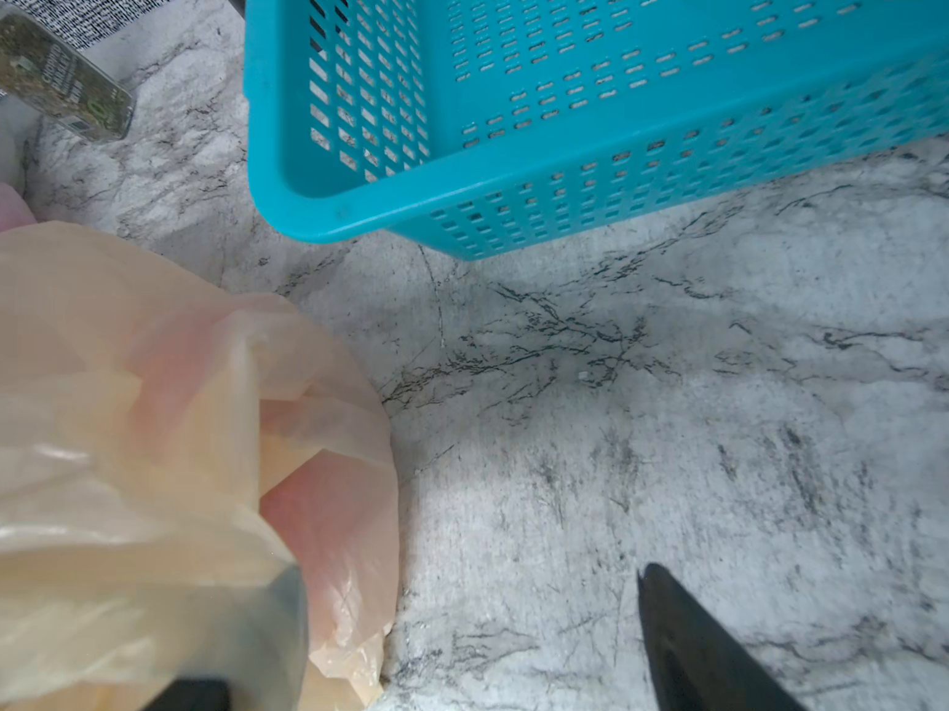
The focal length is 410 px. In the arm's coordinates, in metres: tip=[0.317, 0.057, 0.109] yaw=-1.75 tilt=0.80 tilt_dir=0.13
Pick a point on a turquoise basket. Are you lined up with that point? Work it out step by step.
Turquoise basket: pixel (754, 106)
Where the gripper would land if lowered vertically: (542, 543)
Error right in the picture ≈ 0.070 m
Error up in the picture ≈ 0.101 m
Picture right, in the arm's axes = (cos(yaw), sin(yaw)) = (cos(-1.75), sin(-1.75)) = (-0.178, -0.984)
Picture up, in the arm's axes = (-sin(yaw), cos(yaw)) = (0.984, -0.178)
Move = error right · picture right + error up · picture up = 0.070 · (-0.178, -0.984) + 0.101 · (0.984, -0.178) = (0.087, -0.087) m
Target = tip + move = (0.317, 0.057) + (0.087, -0.087) = (0.404, -0.030) m
Distance to move = √(0.087² + (-0.087)²) = 0.123 m
Lined up (within 0.02 m)? 0.123 ≥ 0.02, so no
